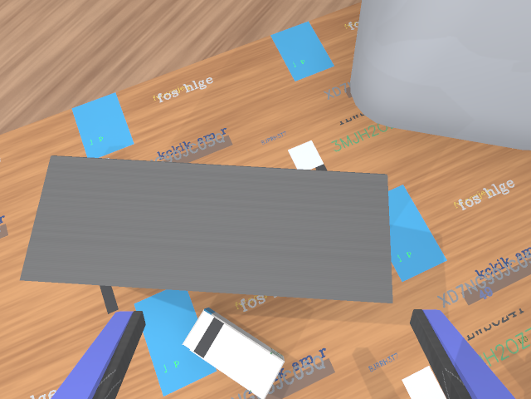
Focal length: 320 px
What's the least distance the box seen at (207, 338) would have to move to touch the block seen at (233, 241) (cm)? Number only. 1.1
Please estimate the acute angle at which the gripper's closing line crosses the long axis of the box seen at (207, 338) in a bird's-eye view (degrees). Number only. 31
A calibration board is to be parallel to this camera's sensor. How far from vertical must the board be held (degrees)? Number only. 75
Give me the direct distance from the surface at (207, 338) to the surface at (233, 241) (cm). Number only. 8.7
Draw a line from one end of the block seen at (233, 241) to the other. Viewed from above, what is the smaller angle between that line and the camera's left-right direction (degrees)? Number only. 3
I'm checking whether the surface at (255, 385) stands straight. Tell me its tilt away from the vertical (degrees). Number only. 90
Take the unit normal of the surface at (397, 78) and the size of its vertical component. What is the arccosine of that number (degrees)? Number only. 90
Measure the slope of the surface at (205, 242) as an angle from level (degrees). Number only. 0
